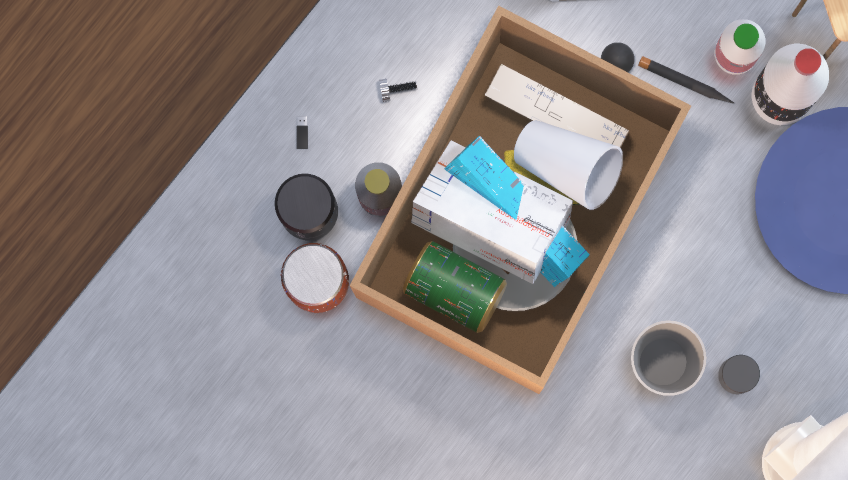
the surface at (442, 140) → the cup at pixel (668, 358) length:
0.40 m.
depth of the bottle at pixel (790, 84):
3.59 m.
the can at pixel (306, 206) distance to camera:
3.70 m.
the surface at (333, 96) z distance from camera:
3.83 m.
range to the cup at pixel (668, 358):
3.79 m.
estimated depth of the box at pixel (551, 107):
3.72 m.
